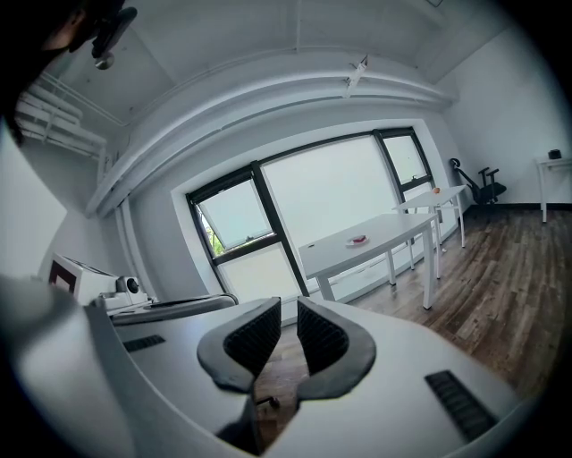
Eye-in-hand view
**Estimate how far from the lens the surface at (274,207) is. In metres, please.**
1.40

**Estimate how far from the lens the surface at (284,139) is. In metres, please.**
1.14

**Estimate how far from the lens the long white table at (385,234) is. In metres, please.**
0.67

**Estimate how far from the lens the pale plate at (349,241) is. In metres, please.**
0.79

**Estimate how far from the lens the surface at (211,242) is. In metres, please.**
1.54

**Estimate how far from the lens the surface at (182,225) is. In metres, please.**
1.16

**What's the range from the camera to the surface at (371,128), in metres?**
1.32

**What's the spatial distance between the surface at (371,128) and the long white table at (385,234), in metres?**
1.54

